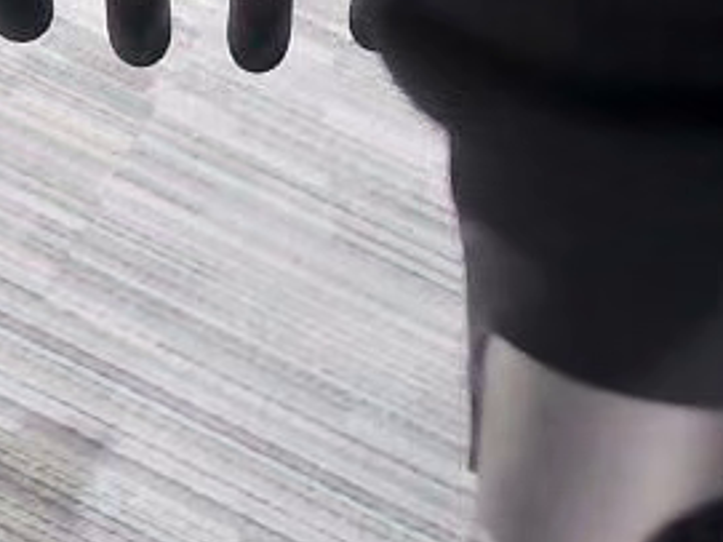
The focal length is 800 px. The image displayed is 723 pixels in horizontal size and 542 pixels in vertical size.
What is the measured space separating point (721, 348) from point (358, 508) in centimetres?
51.0

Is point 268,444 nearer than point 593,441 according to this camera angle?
No

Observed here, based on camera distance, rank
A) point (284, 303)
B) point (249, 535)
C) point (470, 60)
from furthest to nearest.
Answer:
1. point (284, 303)
2. point (249, 535)
3. point (470, 60)

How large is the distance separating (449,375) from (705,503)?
539 mm

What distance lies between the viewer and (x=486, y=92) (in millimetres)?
72

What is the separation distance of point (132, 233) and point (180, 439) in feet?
0.523

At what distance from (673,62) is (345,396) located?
54.4 cm

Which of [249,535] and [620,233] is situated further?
[249,535]

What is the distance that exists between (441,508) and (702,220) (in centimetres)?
53.9

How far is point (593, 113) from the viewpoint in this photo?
0.227 ft

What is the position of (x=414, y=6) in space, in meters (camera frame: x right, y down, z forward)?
(0.005, -0.024, 0.074)

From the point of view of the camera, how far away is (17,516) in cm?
49.5

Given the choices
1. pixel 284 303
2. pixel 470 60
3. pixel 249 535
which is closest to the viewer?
pixel 470 60

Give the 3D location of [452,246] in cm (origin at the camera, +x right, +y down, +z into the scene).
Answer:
(7.1, -2.0, 67.3)

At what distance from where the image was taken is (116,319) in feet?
1.855

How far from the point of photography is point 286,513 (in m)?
0.548

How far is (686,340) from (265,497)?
0.499 meters

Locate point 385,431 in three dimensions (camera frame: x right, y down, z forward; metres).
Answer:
(0.015, 0.114, 0.596)

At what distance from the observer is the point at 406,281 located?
64.8cm

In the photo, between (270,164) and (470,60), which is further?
(270,164)

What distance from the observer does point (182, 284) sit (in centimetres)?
59.1

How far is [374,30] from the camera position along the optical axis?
0.079 metres

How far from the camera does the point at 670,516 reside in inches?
3.72
